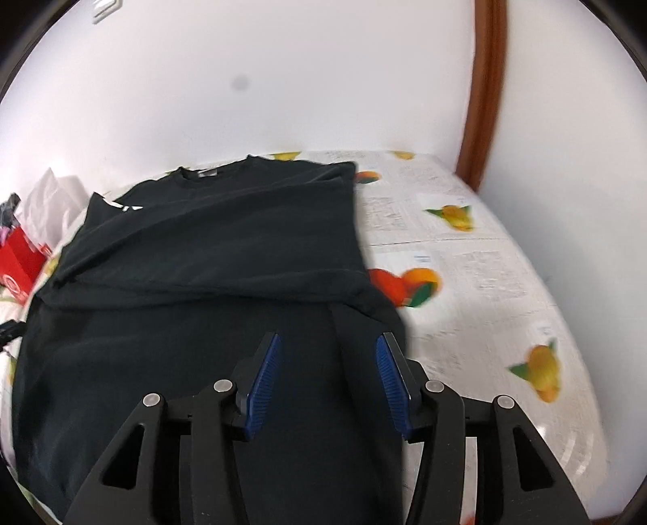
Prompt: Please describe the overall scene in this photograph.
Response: A dark garment is spread across a table covered with a light cloth printed with fruit and text. Two black gripper jaws with blue pads extend into view from the bottom, and a red item and a white bag lie at the left edge. Plain white walls and a vertical brown strip are visible in the background.

Prompt: What's the range from the camera to pixel <280, 137> in inches?
Response: 17.4 inches.

Prompt: Distance of the sweatshirt at <218, 242> from the lens in inches?
Response: Maybe 10.5 inches.

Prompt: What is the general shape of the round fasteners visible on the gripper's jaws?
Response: Small circular discs.

Prompt: pixel <255, 234> vs the fruit-print cloth at <485, 291>, which is further away
Response: Pixel <255, 234>.

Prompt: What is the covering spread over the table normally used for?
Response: It is normally used to protect and decorate the surface of a table.

